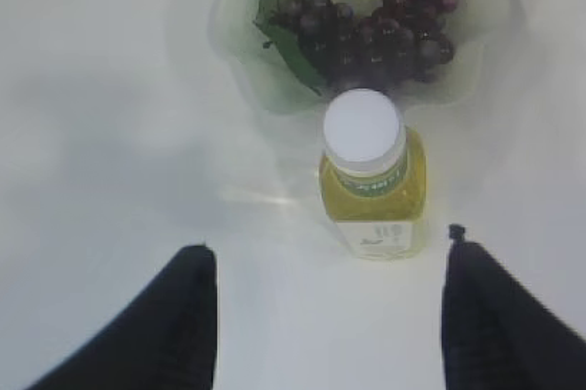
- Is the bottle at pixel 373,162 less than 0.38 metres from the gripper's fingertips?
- Yes.
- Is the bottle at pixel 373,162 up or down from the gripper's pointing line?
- Down.
